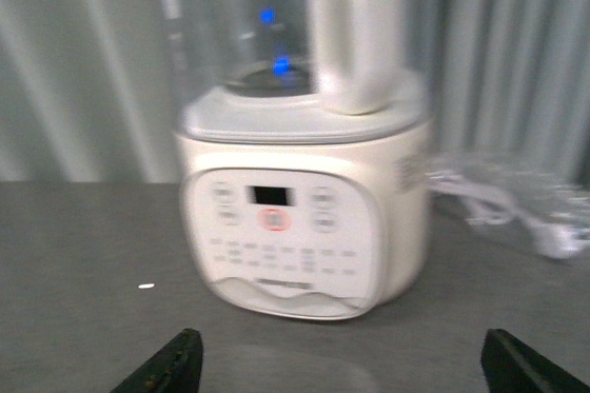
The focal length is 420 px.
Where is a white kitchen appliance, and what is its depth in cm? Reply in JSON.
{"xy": [303, 140], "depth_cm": 26.5}
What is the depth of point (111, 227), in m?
0.57
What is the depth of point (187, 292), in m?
0.43
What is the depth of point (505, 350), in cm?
8.9
